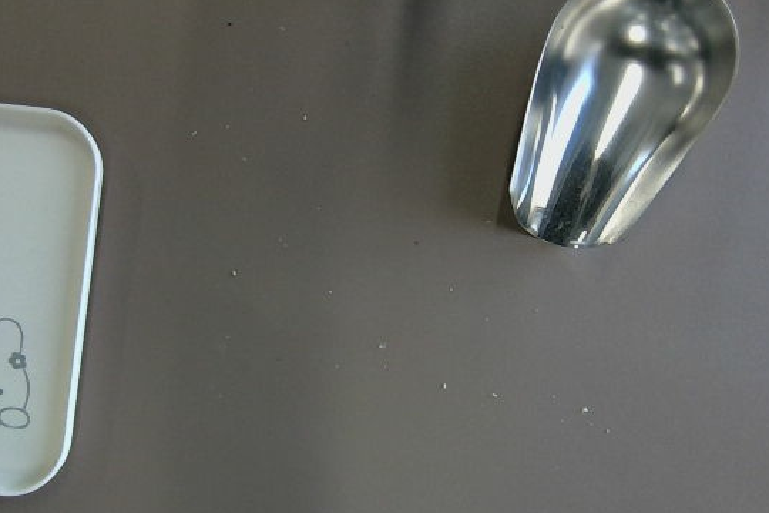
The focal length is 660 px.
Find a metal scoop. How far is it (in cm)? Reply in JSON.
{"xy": [618, 103], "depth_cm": 35.3}
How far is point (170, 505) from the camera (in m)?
0.382
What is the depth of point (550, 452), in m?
0.376
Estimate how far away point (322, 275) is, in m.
0.381
